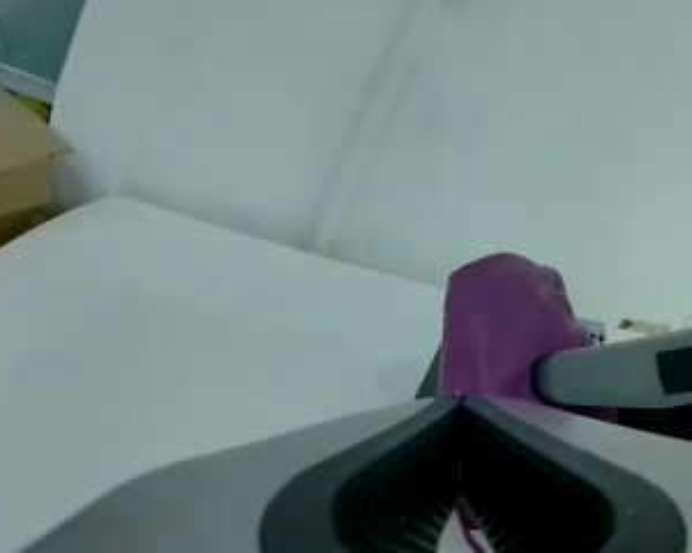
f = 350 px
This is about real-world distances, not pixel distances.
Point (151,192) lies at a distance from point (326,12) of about 300 millimeters.
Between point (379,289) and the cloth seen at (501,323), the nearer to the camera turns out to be the cloth seen at (501,323).
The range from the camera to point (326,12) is 362 millimeters.
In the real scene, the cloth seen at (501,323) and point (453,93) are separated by 404 millimeters, point to point.
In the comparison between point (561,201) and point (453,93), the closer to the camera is point (453,93).
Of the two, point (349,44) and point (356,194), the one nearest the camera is point (349,44).
